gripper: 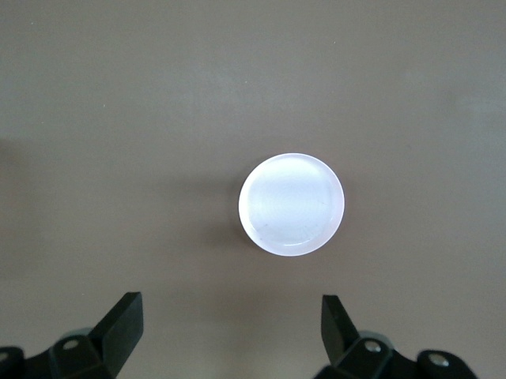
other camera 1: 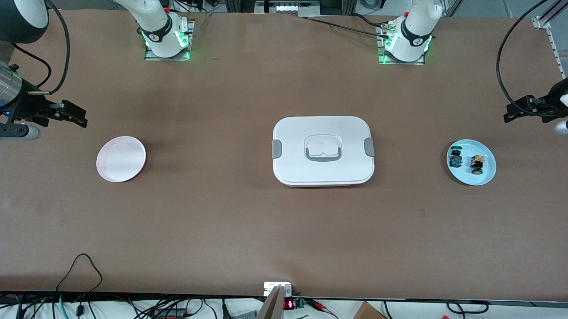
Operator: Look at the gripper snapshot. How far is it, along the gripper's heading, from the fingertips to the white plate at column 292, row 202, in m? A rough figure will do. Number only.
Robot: 0.39
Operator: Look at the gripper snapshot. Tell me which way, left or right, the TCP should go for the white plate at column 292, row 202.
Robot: right
